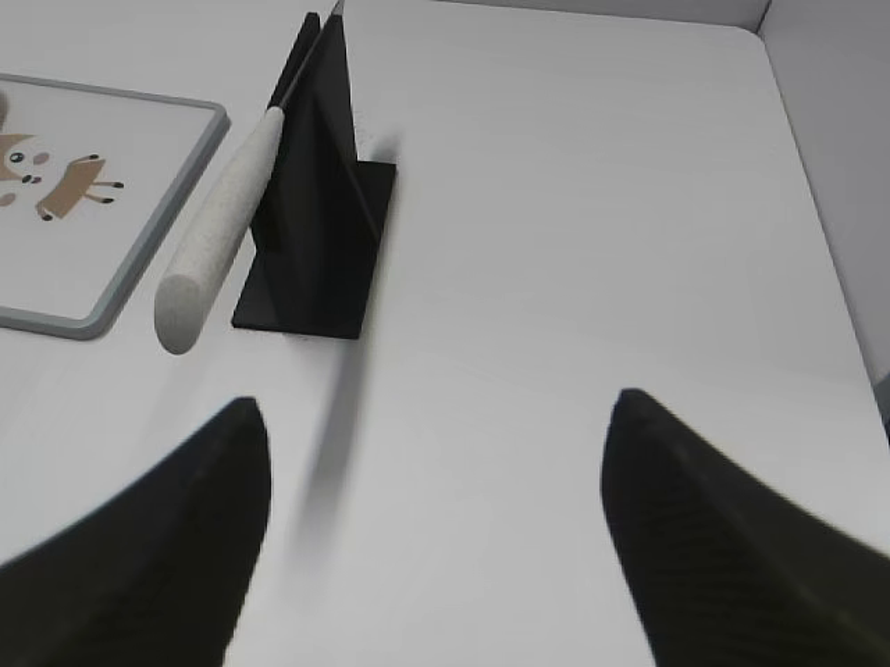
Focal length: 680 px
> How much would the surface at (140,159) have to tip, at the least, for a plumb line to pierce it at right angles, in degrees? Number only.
1
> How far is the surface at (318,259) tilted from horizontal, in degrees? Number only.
89
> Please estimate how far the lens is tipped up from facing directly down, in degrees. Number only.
34
